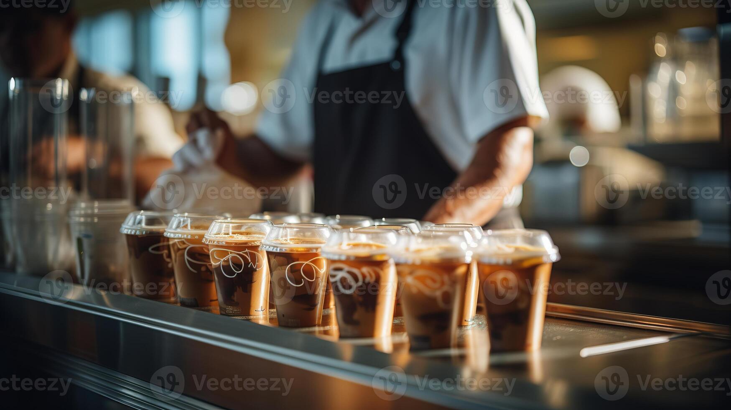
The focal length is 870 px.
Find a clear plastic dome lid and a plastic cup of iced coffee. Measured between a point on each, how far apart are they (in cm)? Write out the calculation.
Clear plastic dome lid: pixel (434, 247), depth ≈ 91.2 cm
Plastic cup of iced coffee: pixel (516, 286), depth ≈ 89.7 cm
Gap across the image ≈ 9.1 cm
Depth gap = 91.2 - 89.7 = 1.5 cm
Straight-line distance = √(gap across the image² + depth gap²) = √(9.1² + 1.5²) = 9.2 cm
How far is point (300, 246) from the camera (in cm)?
99.0
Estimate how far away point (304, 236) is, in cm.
100.1
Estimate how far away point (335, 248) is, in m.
0.946
